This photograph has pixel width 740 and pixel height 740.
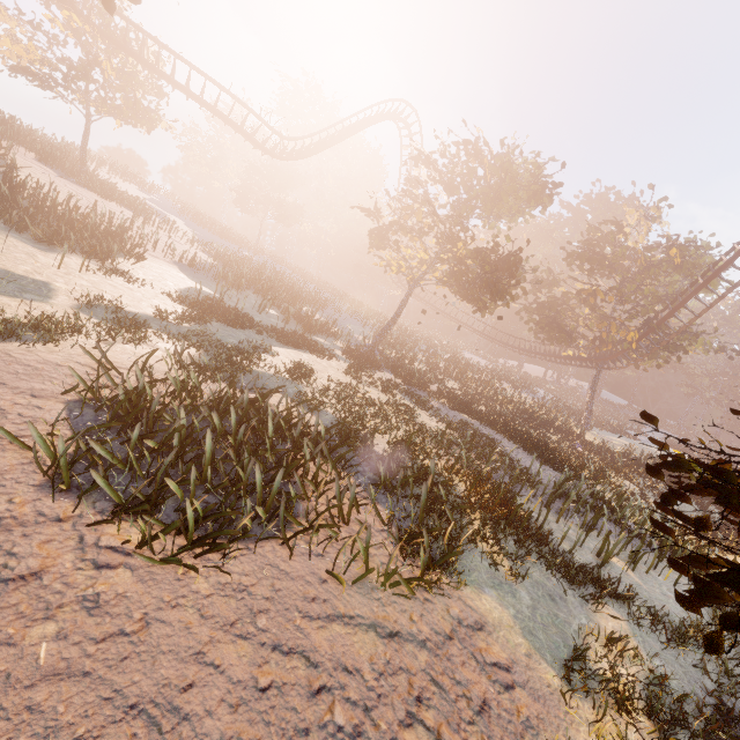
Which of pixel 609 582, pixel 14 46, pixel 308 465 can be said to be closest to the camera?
pixel 308 465

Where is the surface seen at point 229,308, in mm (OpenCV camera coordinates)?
(-6603, -2907, 17391)

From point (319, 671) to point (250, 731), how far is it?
89cm

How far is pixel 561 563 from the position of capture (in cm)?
816

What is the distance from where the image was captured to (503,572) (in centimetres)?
706

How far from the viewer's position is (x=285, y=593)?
4480 millimetres

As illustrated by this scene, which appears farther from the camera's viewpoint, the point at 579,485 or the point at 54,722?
the point at 579,485

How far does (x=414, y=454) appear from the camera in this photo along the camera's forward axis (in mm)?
10742

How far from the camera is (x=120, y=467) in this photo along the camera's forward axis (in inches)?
201

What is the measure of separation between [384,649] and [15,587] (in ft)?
12.5

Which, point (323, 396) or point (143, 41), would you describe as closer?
point (323, 396)

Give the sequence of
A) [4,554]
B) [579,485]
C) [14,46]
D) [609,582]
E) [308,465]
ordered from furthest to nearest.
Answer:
[14,46]
[579,485]
[609,582]
[308,465]
[4,554]

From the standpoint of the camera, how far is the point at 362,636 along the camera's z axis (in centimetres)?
445

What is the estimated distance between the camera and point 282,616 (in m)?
4.18

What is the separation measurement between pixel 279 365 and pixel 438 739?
1130 centimetres

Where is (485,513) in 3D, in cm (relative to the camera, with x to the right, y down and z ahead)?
(266, 333, 855)

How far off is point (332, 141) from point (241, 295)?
56.8 ft

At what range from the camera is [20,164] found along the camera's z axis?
19734mm

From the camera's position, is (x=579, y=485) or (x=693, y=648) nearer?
(x=693, y=648)

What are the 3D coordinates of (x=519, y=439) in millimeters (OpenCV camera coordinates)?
(7695, 3595, 19016)

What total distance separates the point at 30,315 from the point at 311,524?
8.58m

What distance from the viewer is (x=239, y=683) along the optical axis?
3.37 m

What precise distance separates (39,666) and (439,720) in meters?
3.81
